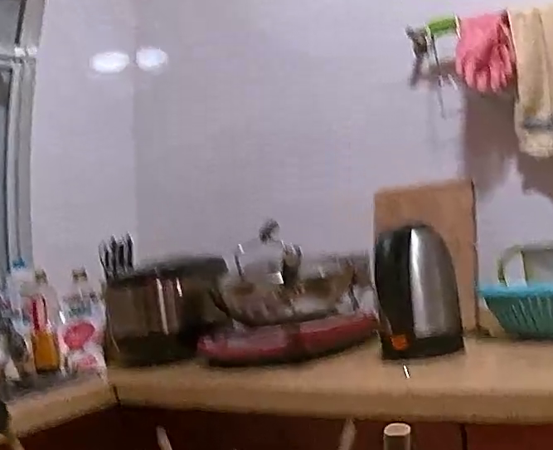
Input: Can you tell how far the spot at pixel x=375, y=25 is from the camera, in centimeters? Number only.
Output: 132.5
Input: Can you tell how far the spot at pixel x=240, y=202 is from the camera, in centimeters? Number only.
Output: 155.4
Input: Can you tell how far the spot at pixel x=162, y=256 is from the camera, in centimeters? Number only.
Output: 175.4
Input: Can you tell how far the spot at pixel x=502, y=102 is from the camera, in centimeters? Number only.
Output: 111.3
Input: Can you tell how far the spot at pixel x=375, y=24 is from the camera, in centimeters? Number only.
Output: 132.8
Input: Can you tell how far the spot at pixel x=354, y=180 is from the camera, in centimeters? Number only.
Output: 132.9
